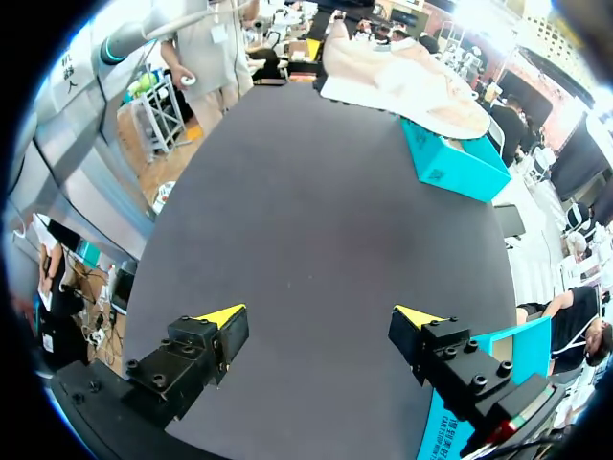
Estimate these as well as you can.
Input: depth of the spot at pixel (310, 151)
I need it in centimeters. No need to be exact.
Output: 50
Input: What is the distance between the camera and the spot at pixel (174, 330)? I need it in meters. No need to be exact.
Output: 0.06
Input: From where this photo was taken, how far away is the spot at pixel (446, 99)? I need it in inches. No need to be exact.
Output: 7
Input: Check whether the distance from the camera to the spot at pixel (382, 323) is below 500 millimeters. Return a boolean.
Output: True
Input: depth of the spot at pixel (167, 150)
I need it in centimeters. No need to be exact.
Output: 147
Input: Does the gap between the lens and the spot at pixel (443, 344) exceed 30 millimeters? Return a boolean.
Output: True
